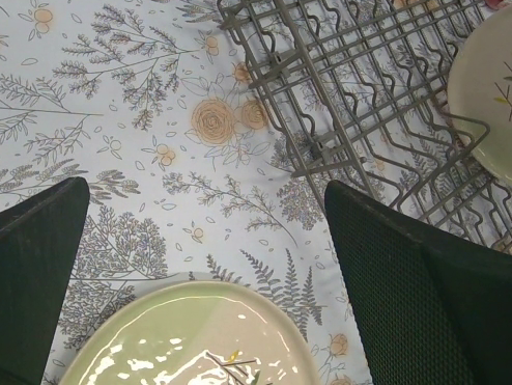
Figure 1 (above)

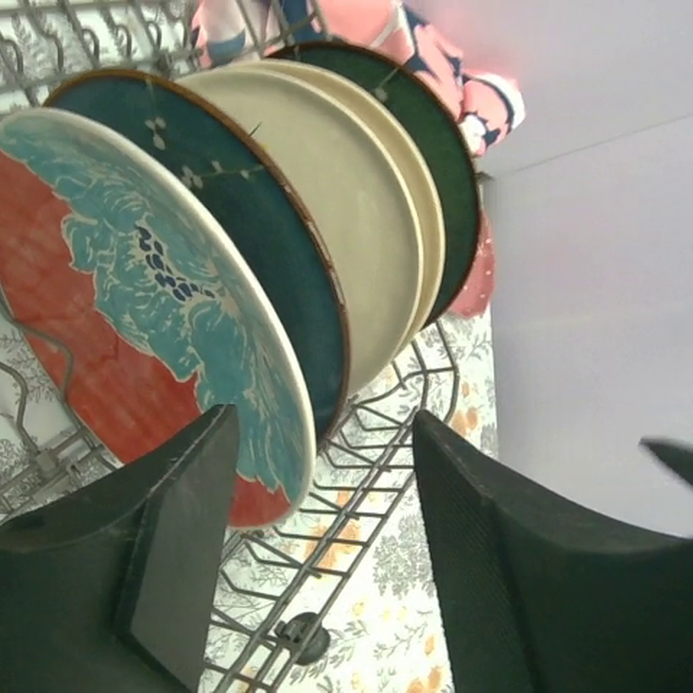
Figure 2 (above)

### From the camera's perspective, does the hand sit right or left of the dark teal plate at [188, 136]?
Right

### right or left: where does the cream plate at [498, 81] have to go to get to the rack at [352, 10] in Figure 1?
Left

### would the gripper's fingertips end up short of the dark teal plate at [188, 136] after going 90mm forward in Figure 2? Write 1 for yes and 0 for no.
1

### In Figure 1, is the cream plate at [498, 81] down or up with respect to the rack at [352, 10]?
Down

